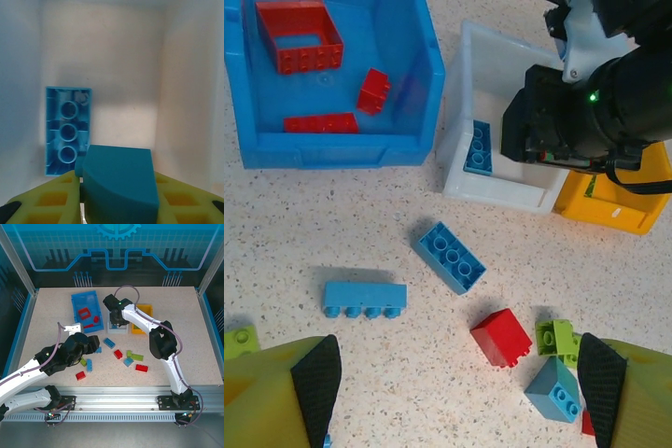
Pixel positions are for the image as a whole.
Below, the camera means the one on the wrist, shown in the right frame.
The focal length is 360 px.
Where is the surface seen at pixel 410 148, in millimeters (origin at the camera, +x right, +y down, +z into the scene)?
(-33, -66, 320)

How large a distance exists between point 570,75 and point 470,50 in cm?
14.2

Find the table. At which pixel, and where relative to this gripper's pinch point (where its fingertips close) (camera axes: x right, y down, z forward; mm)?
[250, 243], offset (-164, -19, 204)

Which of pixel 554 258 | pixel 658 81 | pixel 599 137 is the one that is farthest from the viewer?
pixel 554 258

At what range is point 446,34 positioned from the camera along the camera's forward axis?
0.469 metres

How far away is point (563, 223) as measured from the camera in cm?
42.6

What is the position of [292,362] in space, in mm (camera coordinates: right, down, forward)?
(-31, 28, 73)

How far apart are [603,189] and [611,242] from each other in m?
0.073

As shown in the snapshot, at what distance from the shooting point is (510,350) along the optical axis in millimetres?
311

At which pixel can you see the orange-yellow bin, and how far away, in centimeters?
(624, 210), 40.9 centimeters

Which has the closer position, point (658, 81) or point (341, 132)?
point (658, 81)

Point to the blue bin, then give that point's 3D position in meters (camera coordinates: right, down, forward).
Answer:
(334, 149), at (-0.092, -0.060, 0.297)

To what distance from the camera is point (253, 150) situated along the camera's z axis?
271 mm

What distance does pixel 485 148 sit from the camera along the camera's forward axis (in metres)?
0.395

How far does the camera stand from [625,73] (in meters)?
0.199

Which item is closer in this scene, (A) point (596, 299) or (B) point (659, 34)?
(B) point (659, 34)

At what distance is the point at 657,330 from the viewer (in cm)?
42.1

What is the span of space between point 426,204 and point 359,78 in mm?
156

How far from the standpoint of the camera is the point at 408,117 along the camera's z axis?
340mm

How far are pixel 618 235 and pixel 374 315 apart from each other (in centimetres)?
32.4
